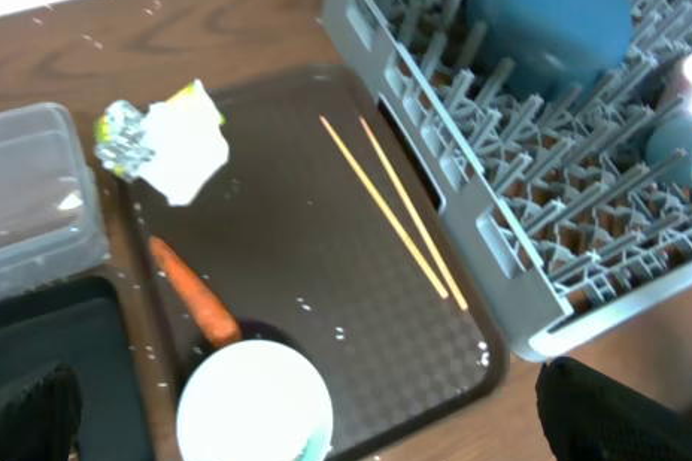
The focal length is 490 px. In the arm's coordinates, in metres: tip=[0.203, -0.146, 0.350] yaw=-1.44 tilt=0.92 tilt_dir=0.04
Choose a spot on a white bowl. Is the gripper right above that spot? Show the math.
White bowl: at (255, 369)
Spot straight below the gripper: (261, 435)
Offset right in the picture ≈ -0.007 m
Offset up in the picture ≈ 0.050 m
Picture right, in the arm's axes = (cos(yaw), sin(yaw)) = (cos(-1.44), sin(-1.44)) = (0.130, -0.991)
Picture up, in the arm's axes = (-sin(yaw), cos(yaw)) = (0.991, 0.130)
Move = offset right * picture right + offset up * picture up = -0.007 * (0.130, -0.991) + 0.050 * (0.991, 0.130) = (0.049, 0.013) m
New position = tip + move = (0.203, -0.146) + (0.049, 0.013) = (0.252, -0.133) m
Distance to move = sqrt(0.049^2 + 0.013^2) = 0.051 m
Lined up (within 0.02 m)? 0.051 >= 0.02, so no
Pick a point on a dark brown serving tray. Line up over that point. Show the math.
Dark brown serving tray: at (282, 233)
Spot straight below the gripper: (261, 435)
Offset right in the picture ≈ 0.012 m
Offset up in the picture ≈ 0.187 m
Picture right, in the arm's axes = (cos(yaw), sin(yaw)) = (cos(-1.44), sin(-1.44)) = (0.130, -0.991)
Picture up, in the arm's axes = (-sin(yaw), cos(yaw)) = (0.991, 0.130)
Move = offset right * picture right + offset up * picture up = 0.012 * (0.130, -0.991) + 0.187 * (0.991, 0.130) = (0.187, 0.012) m
New position = tip + move = (0.203, -0.146) + (0.187, 0.012) = (0.390, -0.134) m
Distance to move = sqrt(0.187^2 + 0.012^2) = 0.187 m
Already lined up (within 0.02 m)? 0.187 >= 0.02, so no
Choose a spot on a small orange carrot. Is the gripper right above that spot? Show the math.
Small orange carrot: at (215, 322)
Spot straight below the gripper: (261, 435)
Offset right in the picture ≈ -0.045 m
Offset up in the picture ≈ 0.090 m
Picture right, in the arm's axes = (cos(yaw), sin(yaw)) = (cos(-1.44), sin(-1.44)) = (0.130, -0.991)
Picture up, in the arm's axes = (-sin(yaw), cos(yaw)) = (0.991, 0.130)
Move = offset right * picture right + offset up * picture up = -0.045 * (0.130, -0.991) + 0.090 * (0.991, 0.130) = (0.083, 0.056) m
New position = tip + move = (0.203, -0.146) + (0.083, 0.056) = (0.286, -0.090) m
Distance to move = sqrt(0.083^2 + 0.056^2) = 0.100 m
Lined up (within 0.02 m)? 0.100 >= 0.02, so no
